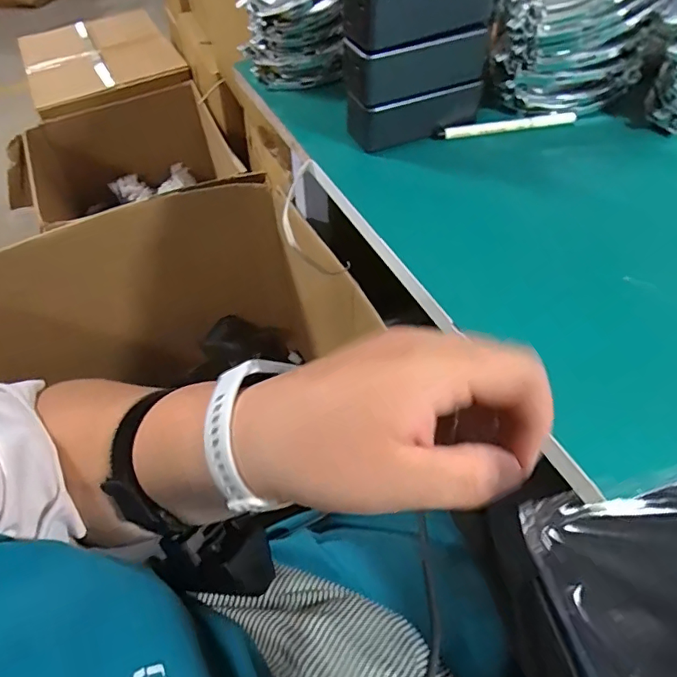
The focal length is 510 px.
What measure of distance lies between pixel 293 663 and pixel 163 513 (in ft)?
0.487

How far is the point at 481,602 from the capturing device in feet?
1.510

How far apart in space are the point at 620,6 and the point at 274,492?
0.531 m

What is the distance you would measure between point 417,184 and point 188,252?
19.75 inches

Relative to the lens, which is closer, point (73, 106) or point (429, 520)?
point (429, 520)

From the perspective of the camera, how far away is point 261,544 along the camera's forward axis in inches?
11.34

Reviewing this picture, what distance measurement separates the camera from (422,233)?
1.818 feet

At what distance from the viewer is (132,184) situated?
150.7cm

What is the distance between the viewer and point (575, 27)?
0.474m

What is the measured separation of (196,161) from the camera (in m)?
1.641

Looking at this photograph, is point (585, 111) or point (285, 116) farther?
point (285, 116)

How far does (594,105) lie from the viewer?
1.764ft

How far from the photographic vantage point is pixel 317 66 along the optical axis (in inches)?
22.91

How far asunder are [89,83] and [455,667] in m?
1.767

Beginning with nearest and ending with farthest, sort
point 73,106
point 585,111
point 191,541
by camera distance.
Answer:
point 191,541
point 585,111
point 73,106

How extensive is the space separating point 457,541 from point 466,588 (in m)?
0.041

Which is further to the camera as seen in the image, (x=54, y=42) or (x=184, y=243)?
(x=54, y=42)

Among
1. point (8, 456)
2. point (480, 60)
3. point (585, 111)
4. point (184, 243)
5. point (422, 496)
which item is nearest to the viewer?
point (422, 496)

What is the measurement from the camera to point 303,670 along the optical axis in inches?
13.38

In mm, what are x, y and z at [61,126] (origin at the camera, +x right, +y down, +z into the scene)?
(-798, -609, 1361)

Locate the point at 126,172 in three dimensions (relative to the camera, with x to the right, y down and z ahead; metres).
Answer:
(-0.688, -0.540, 1.566)

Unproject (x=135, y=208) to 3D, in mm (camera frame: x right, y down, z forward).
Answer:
(-346, -221, 828)

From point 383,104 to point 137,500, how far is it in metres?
0.395
